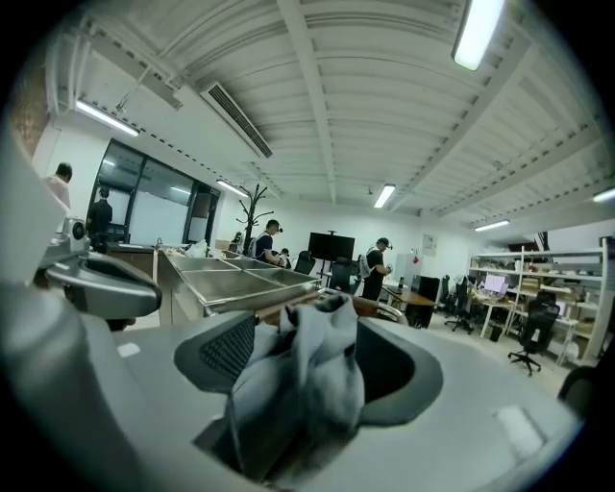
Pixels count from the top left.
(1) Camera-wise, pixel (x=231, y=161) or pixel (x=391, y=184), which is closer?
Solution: pixel (x=391, y=184)
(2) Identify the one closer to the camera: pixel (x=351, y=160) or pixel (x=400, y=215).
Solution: pixel (x=351, y=160)
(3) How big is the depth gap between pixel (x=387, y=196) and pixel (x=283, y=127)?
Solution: 89 cm
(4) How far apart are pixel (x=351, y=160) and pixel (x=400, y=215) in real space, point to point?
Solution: 236 cm
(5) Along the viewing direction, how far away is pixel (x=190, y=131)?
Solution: 178 cm
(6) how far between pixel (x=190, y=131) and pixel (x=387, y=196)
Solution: 410 cm
